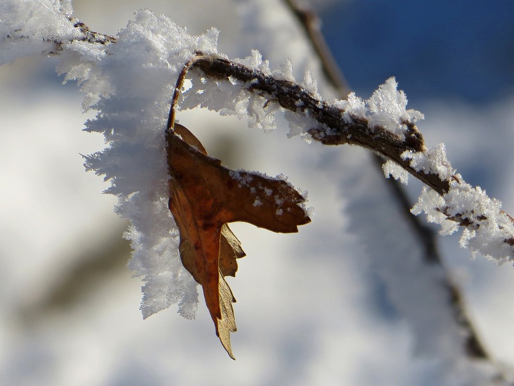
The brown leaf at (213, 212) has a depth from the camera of 3.1 in.
